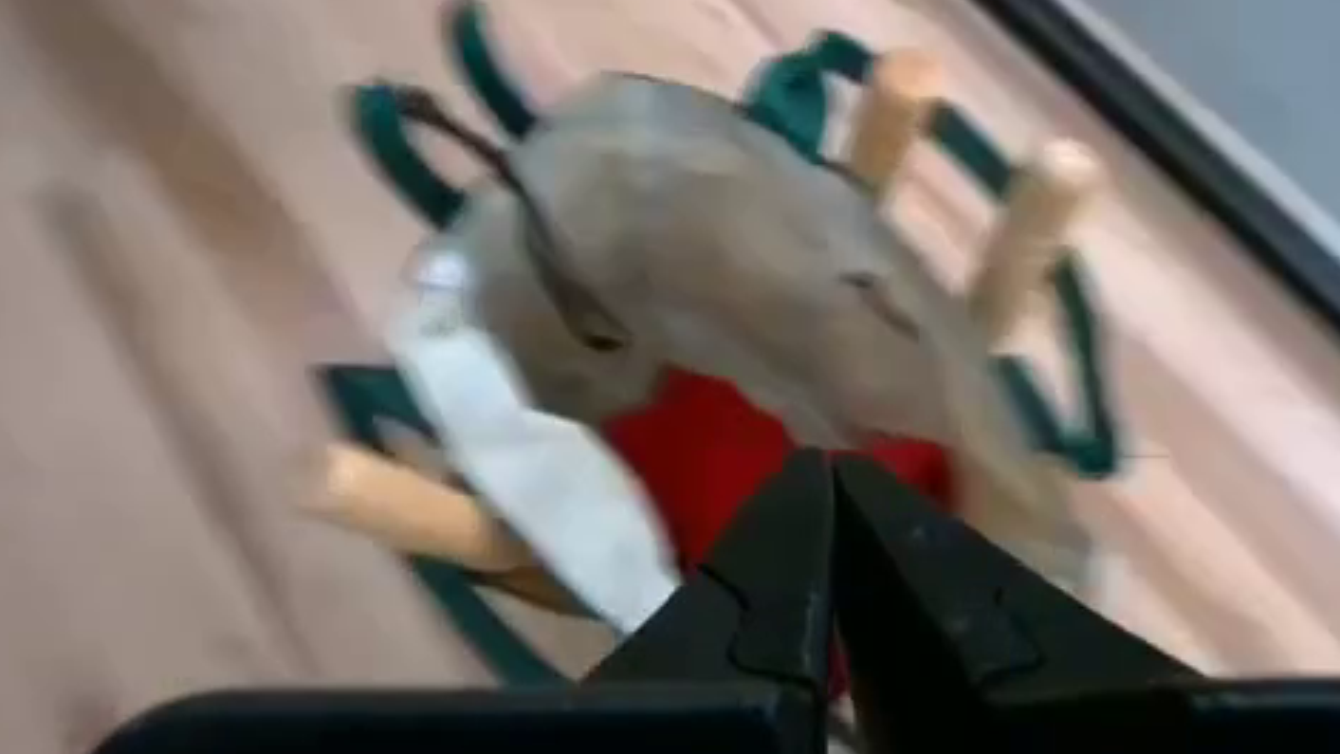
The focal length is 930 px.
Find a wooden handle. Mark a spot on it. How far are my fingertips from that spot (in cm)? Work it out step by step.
Where the fingertips would meet: pixel (844, 483), depth ≈ 10.9 cm
Wooden handle: pixel (903, 78), depth ≈ 21.5 cm
Forward = object depth − fingertip depth = 21.5 − 10.9 = 10.6 cm
Right of the fingertips ≈ 2.4 cm
Down from the fingertips ≈ -7.6 cm
Total distance = √(forward² + right² + down²) = √(10.6² + 2.4² + (-7.6)²) = 13.3 cm
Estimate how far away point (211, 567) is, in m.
0.344
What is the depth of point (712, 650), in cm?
6.1
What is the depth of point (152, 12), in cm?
43.7
